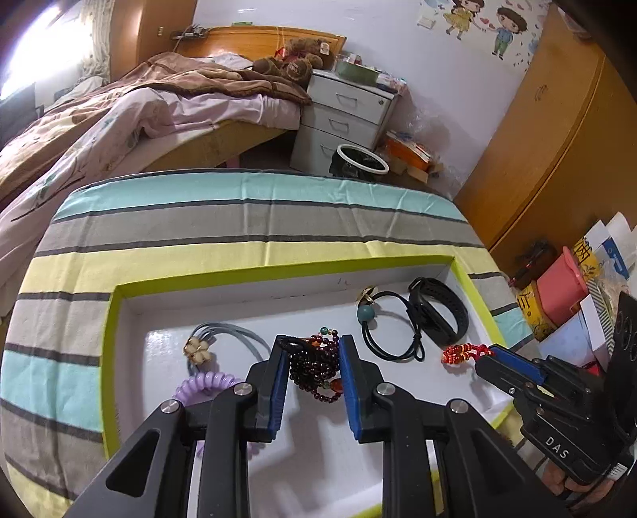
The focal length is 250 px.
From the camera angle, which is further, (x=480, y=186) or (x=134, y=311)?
(x=480, y=186)

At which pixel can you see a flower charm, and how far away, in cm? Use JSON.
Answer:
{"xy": [197, 351], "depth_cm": 12.4}

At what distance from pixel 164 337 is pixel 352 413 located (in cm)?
12.6

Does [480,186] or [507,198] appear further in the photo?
[480,186]

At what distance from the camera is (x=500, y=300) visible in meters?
0.25

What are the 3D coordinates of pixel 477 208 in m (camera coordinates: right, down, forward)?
(0.812, -0.352, 1.005)

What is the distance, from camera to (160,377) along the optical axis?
118 mm

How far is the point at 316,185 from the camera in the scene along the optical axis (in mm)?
273

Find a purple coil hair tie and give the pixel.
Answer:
(203, 385)

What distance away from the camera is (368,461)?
118 millimetres

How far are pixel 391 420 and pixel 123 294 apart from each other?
0.16m

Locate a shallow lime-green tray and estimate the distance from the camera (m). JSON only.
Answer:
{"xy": [110, 319], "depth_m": 0.102}

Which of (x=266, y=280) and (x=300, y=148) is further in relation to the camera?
(x=300, y=148)

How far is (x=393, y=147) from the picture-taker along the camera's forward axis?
1167 mm

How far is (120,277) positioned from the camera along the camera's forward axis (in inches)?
5.83

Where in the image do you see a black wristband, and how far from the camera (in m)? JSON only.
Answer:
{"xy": [438, 315], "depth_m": 0.177}

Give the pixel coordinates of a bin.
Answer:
[358,161]

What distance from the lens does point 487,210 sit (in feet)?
2.88

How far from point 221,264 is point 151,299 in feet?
0.21

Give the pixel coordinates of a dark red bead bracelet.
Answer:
(315, 365)

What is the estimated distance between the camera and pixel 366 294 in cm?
17.8

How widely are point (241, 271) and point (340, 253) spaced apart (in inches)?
4.03

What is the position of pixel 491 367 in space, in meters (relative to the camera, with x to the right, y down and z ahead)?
(0.129, 0.065, 0.137)
